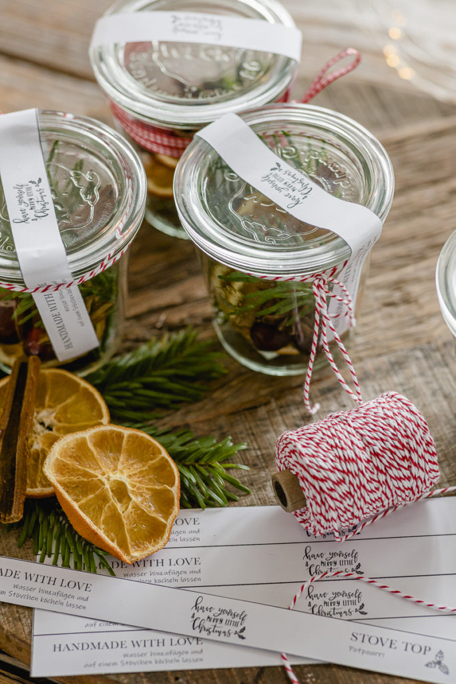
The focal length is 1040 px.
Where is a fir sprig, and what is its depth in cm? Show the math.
Location: (157, 375)
Endpoints: (104, 396), (220, 353)
Span in the image = √((220 - 104)² + (396 - 353)²) = 124 px
Actual span ≈ 6.3 cm
Depth = focal length · actual span / span in the image = 1040 · 6.3 / 124 = 52.8 cm
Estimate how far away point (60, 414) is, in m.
0.51
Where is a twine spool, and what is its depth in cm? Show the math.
Location: (358, 464)
Endpoints: (279, 500), (429, 431)
Span in the image = √((429 - 279)² + (500 - 431)²) = 165 px
Actual span ≈ 7.3 cm
Depth = focal length · actual span / span in the image = 1040 · 7.3 / 165 = 46.0 cm
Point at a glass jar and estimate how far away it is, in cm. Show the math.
Location: (275, 232)
Endpoints: (238, 359), (316, 107)
Span in the image = √((316 - 238)² + (359 - 107)²) = 264 px
Actual span ≈ 12.5 cm
Depth = focal length · actual span / span in the image = 1040 · 12.5 / 264 = 49.2 cm
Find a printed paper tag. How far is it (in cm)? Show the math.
Location: (296, 198)
Endpoints: (218, 119), (364, 261)
Span in the image = √((364 - 218)² + (261 - 119)²) = 204 px
Actual span ≈ 9.5 cm
Depth = focal length · actual span / span in the image = 1040 · 9.5 / 204 = 48.4 cm
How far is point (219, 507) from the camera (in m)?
0.49
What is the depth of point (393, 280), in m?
0.57
